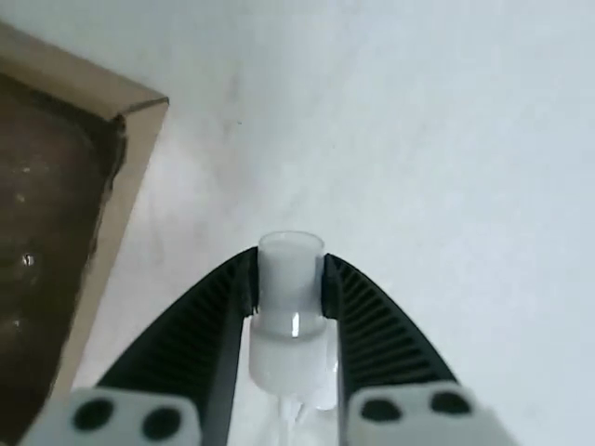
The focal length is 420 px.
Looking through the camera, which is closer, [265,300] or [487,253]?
[265,300]

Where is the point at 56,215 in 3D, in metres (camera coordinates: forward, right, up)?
(0.171, -0.095, 0.001)

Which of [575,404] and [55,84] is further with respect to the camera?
[575,404]

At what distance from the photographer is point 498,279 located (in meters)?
0.195

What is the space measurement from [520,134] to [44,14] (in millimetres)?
187

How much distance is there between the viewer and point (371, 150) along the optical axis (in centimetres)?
17.1

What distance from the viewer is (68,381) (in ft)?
0.620

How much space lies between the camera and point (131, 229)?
17.8 cm

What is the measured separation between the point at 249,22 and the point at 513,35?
0.327ft

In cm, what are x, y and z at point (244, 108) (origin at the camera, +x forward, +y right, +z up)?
(16.4, -1.9, 4.3)

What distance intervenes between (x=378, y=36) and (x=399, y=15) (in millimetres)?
10

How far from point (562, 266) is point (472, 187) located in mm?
62

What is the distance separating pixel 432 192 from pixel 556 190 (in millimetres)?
54

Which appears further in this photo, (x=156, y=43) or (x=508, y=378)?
(x=508, y=378)

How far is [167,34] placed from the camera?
15.5 cm

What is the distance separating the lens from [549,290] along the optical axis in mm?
199

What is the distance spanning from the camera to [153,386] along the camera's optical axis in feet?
0.275

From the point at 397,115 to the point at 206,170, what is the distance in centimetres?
7.9

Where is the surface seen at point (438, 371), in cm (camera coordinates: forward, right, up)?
(8.8, 3.0, -3.2)

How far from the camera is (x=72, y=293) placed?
18.0 centimetres

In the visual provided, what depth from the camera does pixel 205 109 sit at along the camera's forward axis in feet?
0.538
